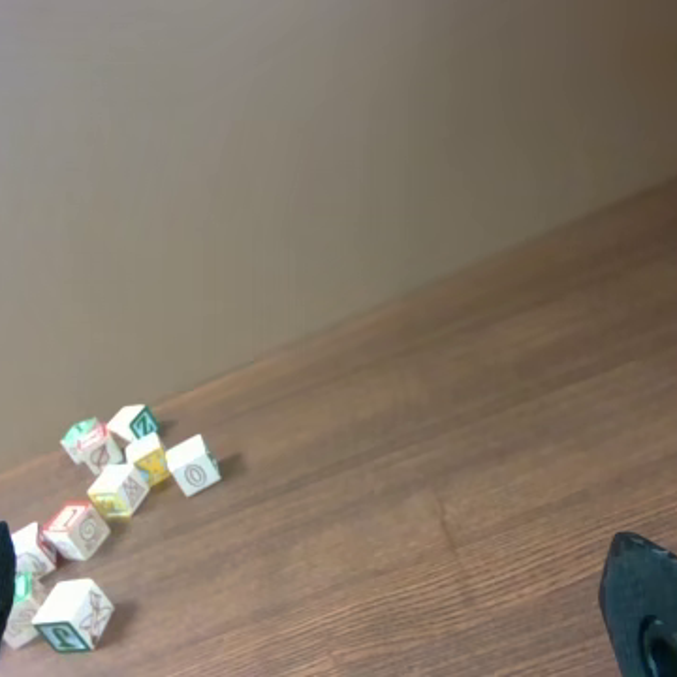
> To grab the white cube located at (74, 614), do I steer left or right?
left
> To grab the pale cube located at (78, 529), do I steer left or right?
left
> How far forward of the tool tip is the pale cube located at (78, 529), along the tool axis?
27.6 centimetres
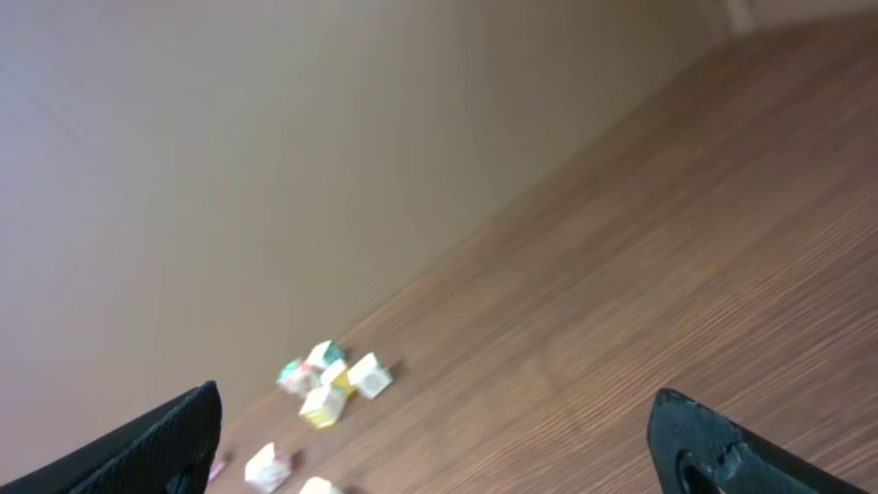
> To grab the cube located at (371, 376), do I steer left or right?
left
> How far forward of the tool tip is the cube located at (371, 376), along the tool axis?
29.6 centimetres
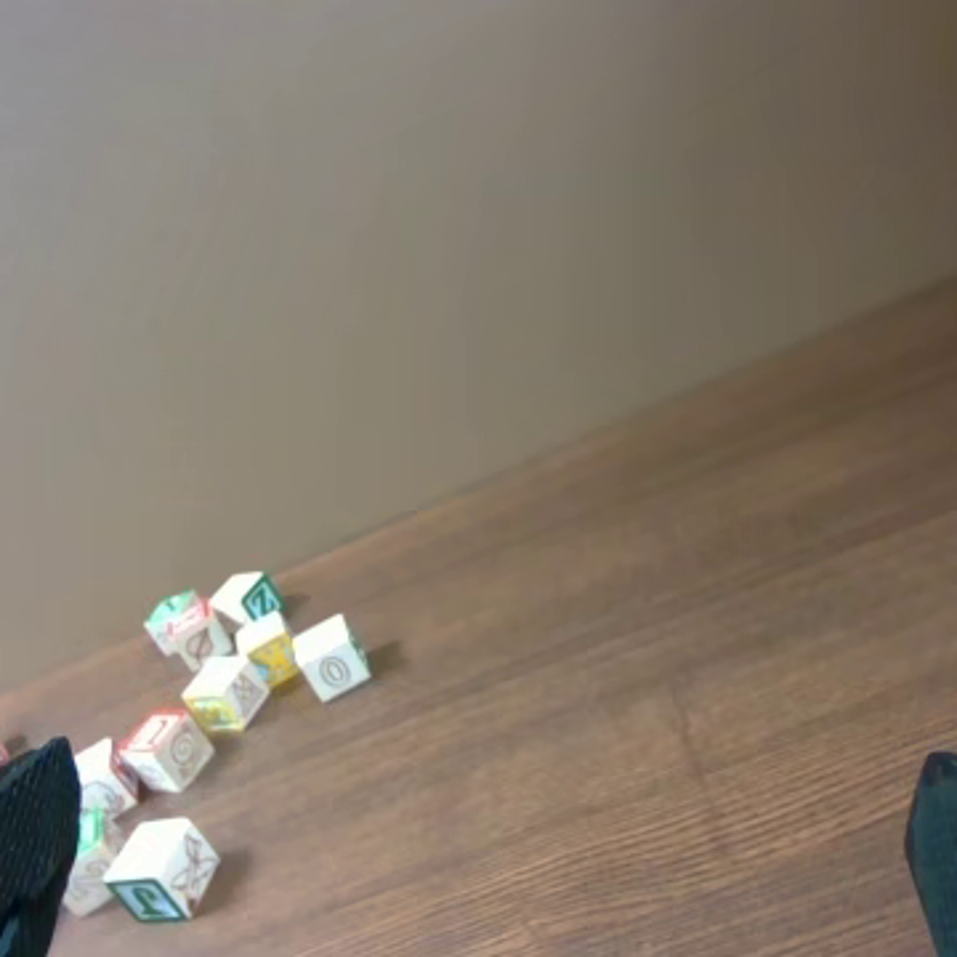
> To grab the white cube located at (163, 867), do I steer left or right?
left
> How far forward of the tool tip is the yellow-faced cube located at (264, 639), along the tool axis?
34.0 centimetres
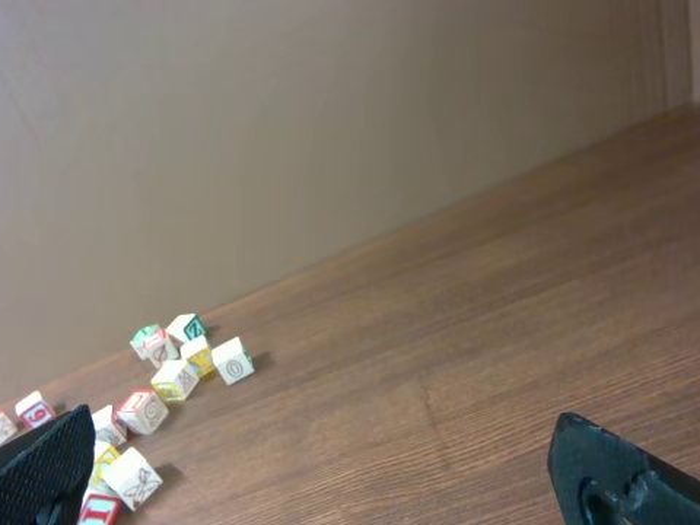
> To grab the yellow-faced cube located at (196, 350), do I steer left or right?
left
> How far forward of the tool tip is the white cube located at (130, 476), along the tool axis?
18.7 centimetres
